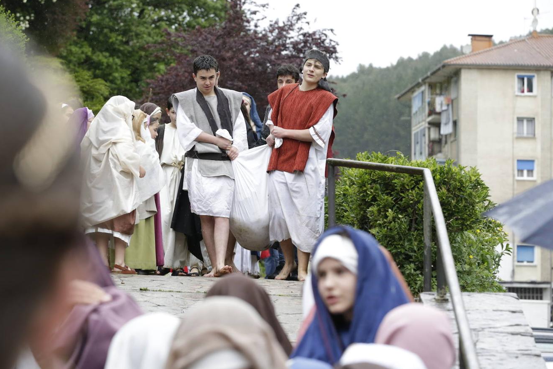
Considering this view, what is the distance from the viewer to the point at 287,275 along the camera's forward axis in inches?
321

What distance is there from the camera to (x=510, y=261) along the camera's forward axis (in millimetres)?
56699

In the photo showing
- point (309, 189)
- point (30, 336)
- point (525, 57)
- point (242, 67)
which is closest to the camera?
point (30, 336)

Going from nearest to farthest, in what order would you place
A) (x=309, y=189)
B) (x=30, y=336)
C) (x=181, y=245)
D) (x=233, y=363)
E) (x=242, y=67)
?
(x=30, y=336), (x=233, y=363), (x=309, y=189), (x=181, y=245), (x=242, y=67)

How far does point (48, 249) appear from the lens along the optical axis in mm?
855

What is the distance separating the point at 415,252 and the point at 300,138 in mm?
1711

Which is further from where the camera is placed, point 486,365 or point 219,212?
point 219,212

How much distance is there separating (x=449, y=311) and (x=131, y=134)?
453 centimetres

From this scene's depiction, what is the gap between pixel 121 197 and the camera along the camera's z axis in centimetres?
836

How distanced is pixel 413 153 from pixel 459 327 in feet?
251

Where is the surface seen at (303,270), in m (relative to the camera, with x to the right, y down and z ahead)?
(0.27, 0.85, 7.91)

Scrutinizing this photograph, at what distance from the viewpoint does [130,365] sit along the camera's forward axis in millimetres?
2479

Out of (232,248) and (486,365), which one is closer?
(486,365)

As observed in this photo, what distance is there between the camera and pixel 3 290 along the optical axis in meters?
0.83

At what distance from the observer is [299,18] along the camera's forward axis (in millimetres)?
23400

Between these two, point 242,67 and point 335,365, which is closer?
point 335,365

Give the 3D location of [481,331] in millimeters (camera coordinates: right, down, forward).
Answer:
(1265, 909, 4961)

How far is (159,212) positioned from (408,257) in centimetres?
332

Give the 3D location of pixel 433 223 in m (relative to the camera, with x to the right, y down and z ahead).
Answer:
(1.33, 0.33, 6.79)

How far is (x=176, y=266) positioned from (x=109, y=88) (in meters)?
25.4

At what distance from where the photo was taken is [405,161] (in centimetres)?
744

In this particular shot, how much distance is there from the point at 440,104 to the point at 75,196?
6316cm

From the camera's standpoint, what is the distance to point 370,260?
318 centimetres
